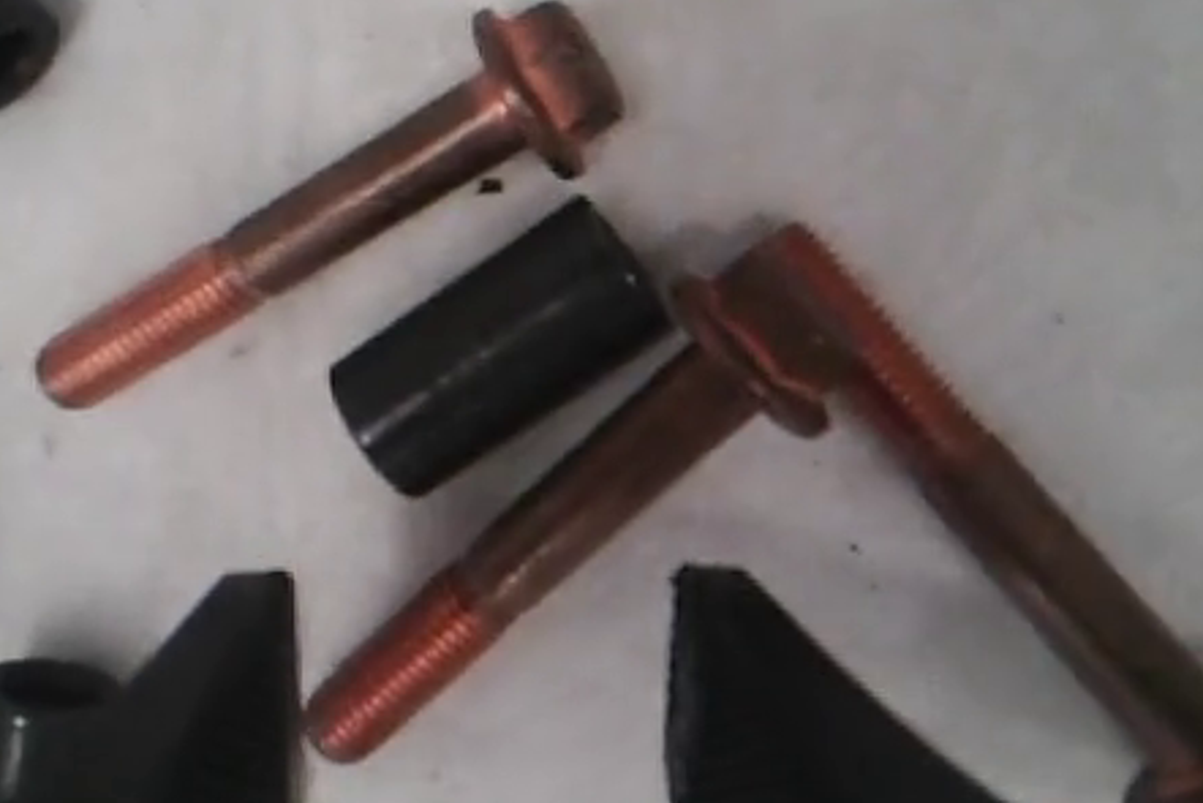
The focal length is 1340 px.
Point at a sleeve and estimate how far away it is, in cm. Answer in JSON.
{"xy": [499, 344], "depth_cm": 14.3}
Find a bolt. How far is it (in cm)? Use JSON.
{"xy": [562, 529], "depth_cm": 14.3}
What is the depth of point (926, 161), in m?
0.148
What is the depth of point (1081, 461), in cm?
14.5
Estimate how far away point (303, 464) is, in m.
0.162
